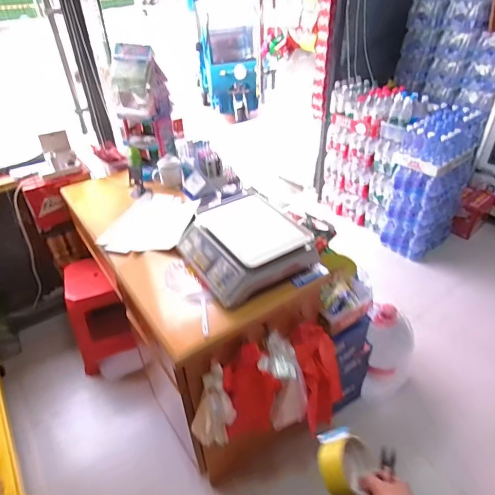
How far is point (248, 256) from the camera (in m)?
1.10
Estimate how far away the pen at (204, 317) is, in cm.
99.0
